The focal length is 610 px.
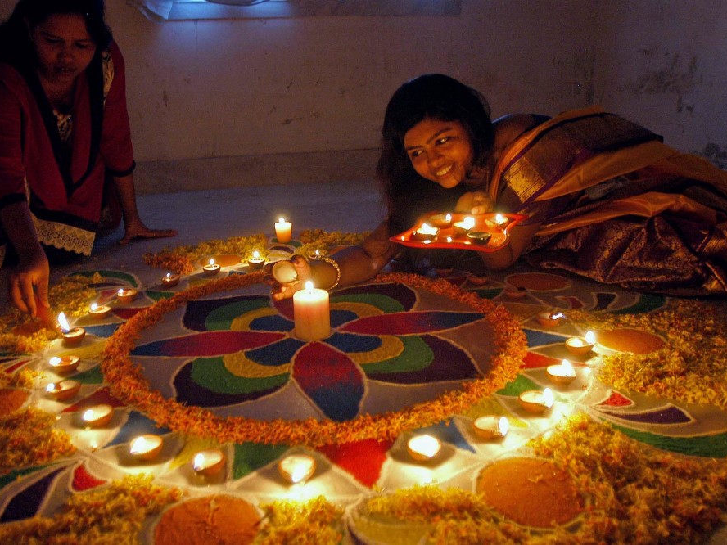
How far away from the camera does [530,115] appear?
268cm

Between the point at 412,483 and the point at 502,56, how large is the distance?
486cm

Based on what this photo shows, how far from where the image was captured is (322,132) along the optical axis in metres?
5.25

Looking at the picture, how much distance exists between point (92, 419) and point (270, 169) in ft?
12.6

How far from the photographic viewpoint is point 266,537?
1.17m

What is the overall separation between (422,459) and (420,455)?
0.01 m

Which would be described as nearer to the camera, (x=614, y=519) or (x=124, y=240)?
(x=614, y=519)

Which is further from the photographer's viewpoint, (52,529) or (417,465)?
(417,465)

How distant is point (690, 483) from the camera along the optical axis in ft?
4.19

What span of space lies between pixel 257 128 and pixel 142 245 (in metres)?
2.05

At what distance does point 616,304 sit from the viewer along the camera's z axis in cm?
235

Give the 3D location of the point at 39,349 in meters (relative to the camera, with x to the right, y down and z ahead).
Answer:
(-1.09, 0.26, 2.05)

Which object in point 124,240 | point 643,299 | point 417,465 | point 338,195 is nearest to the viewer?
point 417,465

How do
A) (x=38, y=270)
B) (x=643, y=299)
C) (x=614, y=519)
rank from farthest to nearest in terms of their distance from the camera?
(x=643, y=299)
(x=38, y=270)
(x=614, y=519)

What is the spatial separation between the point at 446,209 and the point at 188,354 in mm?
1224

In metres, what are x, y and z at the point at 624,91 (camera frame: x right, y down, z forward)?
(2.18, -1.52, 5.15)

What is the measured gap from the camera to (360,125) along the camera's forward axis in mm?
5317

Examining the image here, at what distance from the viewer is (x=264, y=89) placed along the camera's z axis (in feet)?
16.5

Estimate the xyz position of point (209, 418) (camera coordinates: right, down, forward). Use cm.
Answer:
(-40, 38, 160)

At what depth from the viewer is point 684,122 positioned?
14.8 feet

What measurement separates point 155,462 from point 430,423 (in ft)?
2.25

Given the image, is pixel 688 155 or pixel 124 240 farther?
pixel 124 240

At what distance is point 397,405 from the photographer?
169 centimetres
